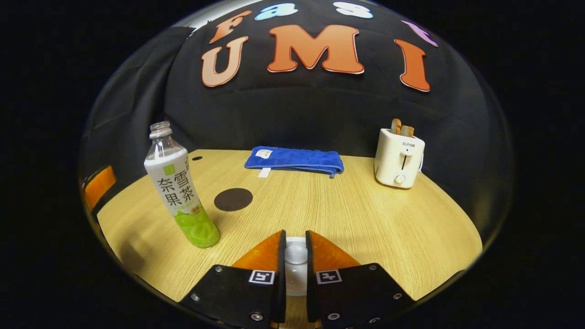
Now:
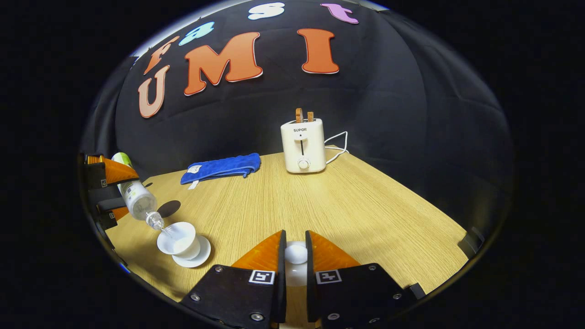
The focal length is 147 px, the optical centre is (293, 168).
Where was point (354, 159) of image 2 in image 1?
[429, 181]
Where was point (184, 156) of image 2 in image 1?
[249, 136]
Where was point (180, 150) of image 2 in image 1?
[247, 129]
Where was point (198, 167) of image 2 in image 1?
[269, 152]
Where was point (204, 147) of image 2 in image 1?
[279, 132]
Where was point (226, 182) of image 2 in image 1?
[309, 179]
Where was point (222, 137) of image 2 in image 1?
[304, 126]
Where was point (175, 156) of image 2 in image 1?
[237, 133]
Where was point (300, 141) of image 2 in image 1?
[405, 156]
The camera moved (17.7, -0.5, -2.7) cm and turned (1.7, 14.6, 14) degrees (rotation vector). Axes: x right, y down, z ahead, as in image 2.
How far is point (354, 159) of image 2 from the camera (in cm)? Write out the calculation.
Same point in image 1: (429, 181)
Lens distortion: too large to triangulate
Estimated depth ≈ 52.6 cm
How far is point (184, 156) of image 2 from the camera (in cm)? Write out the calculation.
Same point in image 1: (249, 136)
Lens distortion: too large to triangulate
Estimated depth ≈ 61.4 cm
